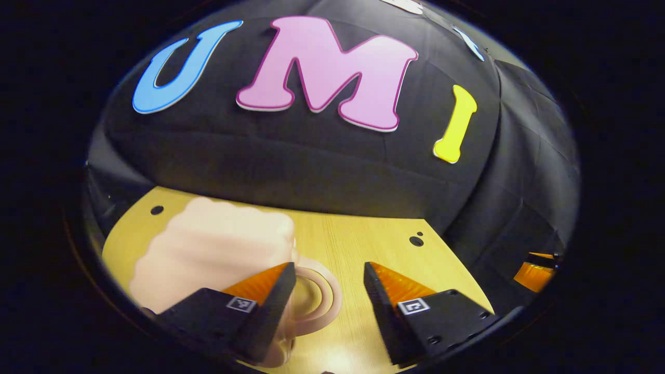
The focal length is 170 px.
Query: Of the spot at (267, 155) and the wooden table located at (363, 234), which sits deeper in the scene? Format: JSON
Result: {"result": "wooden table located at (363, 234)"}
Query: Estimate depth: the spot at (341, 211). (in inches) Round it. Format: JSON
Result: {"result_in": 22}
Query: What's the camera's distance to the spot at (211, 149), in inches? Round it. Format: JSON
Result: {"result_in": 13}
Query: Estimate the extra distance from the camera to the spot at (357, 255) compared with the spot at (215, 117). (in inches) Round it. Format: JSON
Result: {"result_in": 6}
